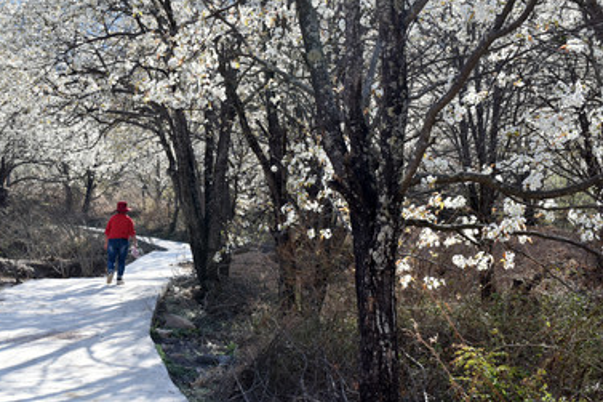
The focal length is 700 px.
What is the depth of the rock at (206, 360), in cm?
827.7
